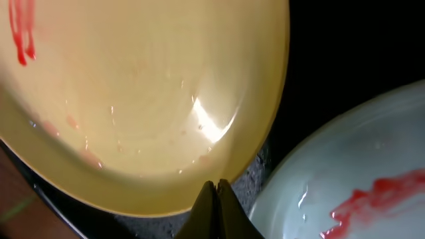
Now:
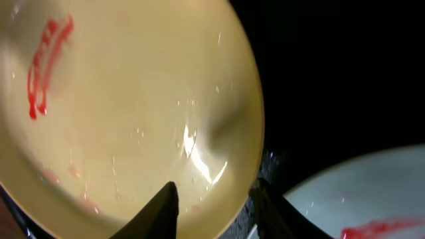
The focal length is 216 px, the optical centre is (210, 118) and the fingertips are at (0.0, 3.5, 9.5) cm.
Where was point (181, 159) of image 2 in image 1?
[186, 101]
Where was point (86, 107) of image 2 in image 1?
[78, 44]
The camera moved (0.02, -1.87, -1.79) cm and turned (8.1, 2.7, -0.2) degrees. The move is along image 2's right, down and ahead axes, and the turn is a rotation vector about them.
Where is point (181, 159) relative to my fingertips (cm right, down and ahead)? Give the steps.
Same point in image 1: (186, 101)
Lens distortion: small
Without the rotation = (186, 101) rotated by (-8.1, -2.7, 0.2) degrees = (176, 131)
Parallax in y = 131 - 159 = -28 px
Pixels from centre = 131 - 118 = 13 px
Depth = (focal length · move down - pixels from centre · move ahead) / parallax = (216 · (-1.87) - 13 · (-1.79)) / (-28) = (-403.92 - (-23.27)) / (-28) = -380.65 / (-28) = 13.6 cm
Right of the camera = (x - centre x) · depth / focal length = (181 - 210) · 13.6 / 216 = -1.8 cm
Down from the camera = (y - centre y) · depth / focal length = (159 - 118) · 13.6 / 216 = 2.6 cm
Offset = (right, down, depth) - fingertips = (-1.8, 2.6, 13.6) - (0.0, 3.5, 9.5) = (-1.8, -0.9, 4.1) cm
If I closed now, would that point be between the fingertips? no
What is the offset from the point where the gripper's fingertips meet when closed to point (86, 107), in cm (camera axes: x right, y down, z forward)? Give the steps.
Same point in image 1: (78, 44)
Lens distortion: small
Without the rotation = (78, 44) rotated by (-8.1, -2.7, 0.2) degrees = (69, 75)
Parallax in y = 75 - 107 = -32 px
Pixels from centre = 75 - 118 = -43 px
Depth = (focal length · move down - pixels from centre · move ahead) / parallax = (216 · (-1.87) - (-43) · (-1.79)) / (-32) = (-403.92 - 76.97) / (-32) = -480.89 / (-32) = 15.0 cm
Right of the camera = (x - centre x) · depth / focal length = (86 - 210) · 15.0 / 216 = -8.6 cm
Down from the camera = (y - centre y) · depth / focal length = (107 - 118) · 15.0 / 216 = -0.8 cm
Offset = (right, down, depth) - fingertips = (-8.6, -0.8, 15.0) - (0.0, 3.5, 9.5) = (-8.6, -4.3, 5.5) cm
If I closed now, would that point be between the fingertips? no
